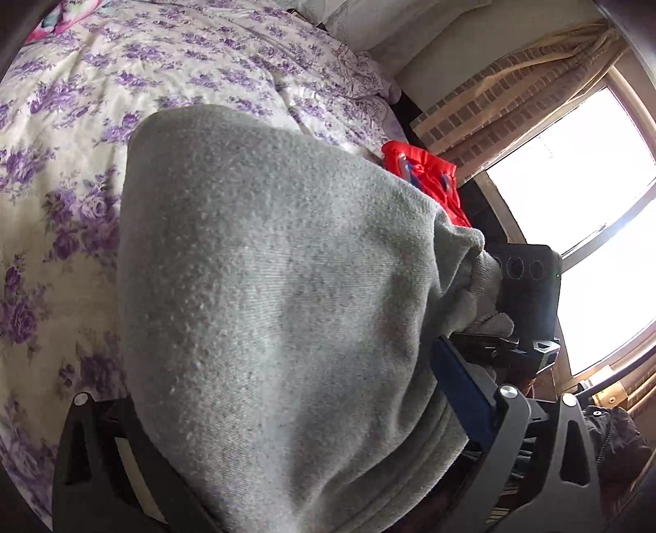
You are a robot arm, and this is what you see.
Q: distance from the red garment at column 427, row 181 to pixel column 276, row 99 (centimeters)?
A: 34.9cm.
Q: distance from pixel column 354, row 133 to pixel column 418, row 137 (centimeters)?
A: 40.4cm.
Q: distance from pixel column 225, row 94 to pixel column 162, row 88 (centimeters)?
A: 9.0cm.
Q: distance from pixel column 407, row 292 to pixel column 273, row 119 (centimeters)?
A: 29.7cm.
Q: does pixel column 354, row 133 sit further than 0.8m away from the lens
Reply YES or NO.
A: NO.
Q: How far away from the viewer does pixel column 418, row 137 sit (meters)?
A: 0.766m.
